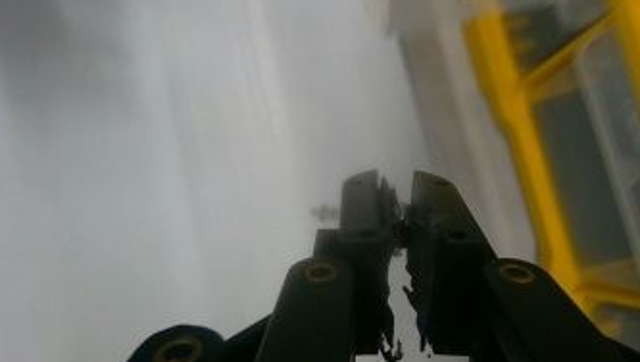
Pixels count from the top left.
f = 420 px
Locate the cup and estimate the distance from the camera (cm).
No cup visible.

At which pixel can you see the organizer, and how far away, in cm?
(619, 151), 16.3 cm

